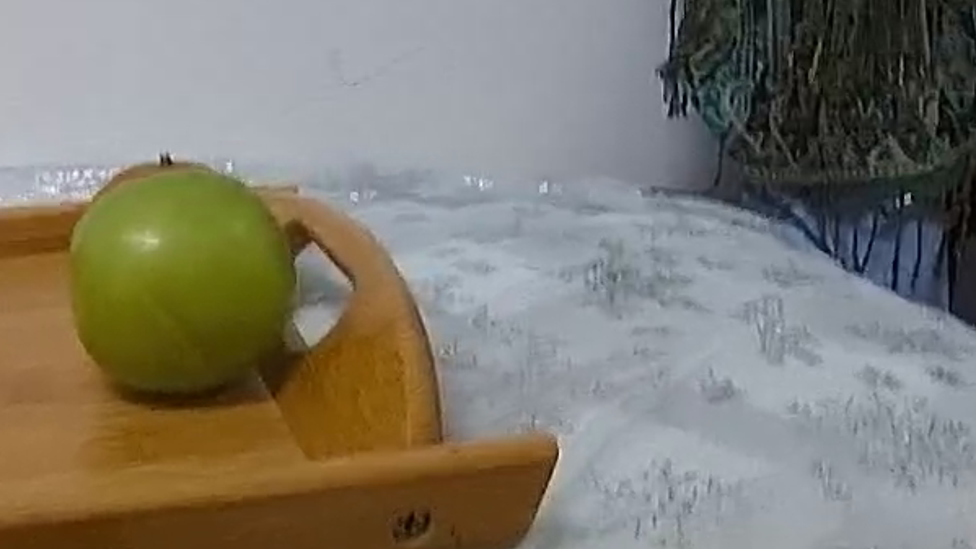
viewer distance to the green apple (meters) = 0.290
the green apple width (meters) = 0.057
